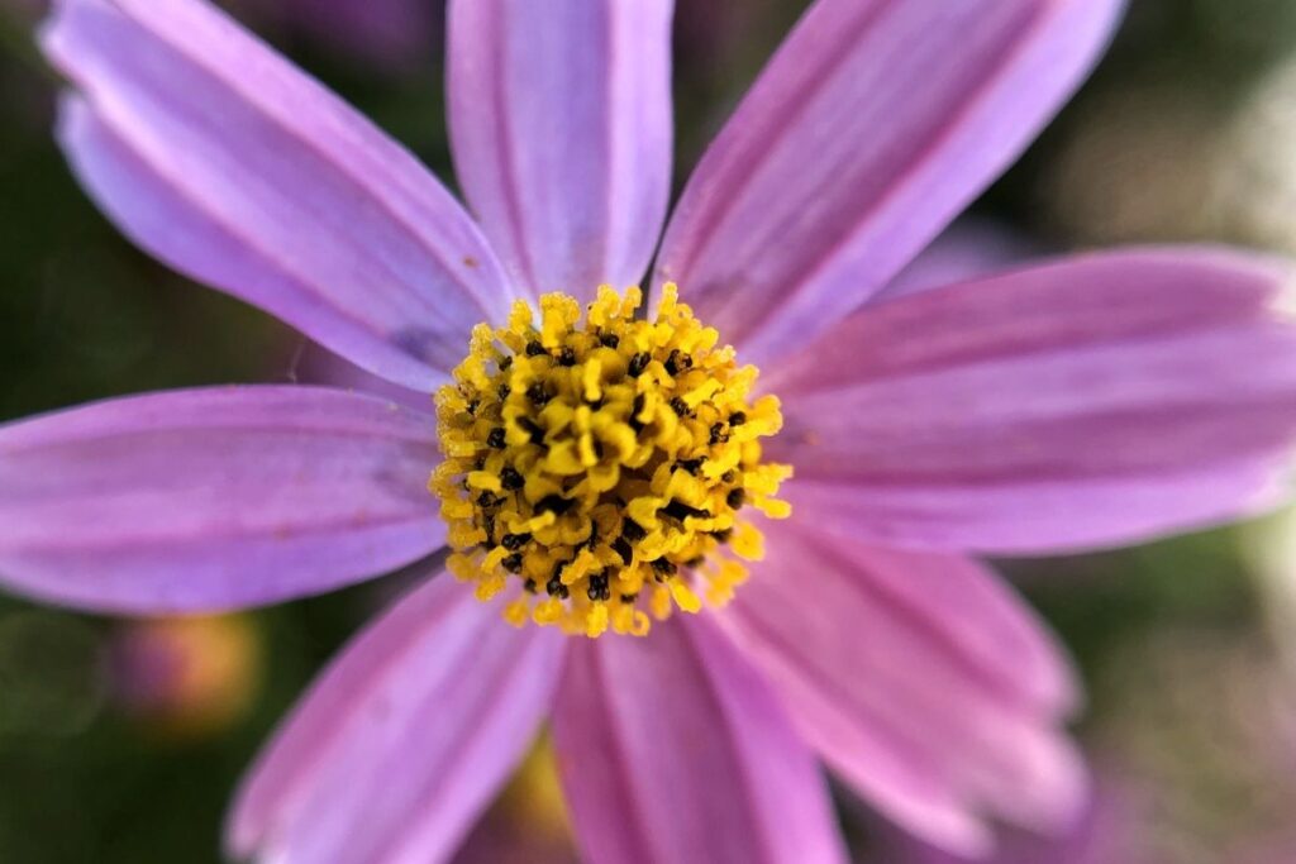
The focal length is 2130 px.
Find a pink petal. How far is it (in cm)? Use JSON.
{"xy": [916, 683], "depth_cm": 6.2}
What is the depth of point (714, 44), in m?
0.081
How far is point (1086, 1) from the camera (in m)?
0.055
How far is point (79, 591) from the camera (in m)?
0.055
